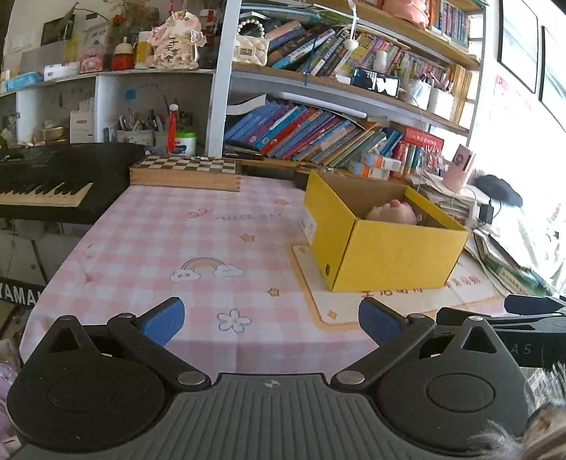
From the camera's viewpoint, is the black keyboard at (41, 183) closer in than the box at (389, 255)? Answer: nope
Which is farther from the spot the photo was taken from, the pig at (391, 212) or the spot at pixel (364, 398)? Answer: the pig at (391, 212)
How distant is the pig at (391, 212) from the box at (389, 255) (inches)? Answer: 6.3 inches
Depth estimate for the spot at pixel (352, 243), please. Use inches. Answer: 13.4 inches
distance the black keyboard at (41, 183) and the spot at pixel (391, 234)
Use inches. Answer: 31.5 inches
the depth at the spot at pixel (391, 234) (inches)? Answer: 13.6 inches
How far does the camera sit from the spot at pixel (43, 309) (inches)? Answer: 8.9 inches
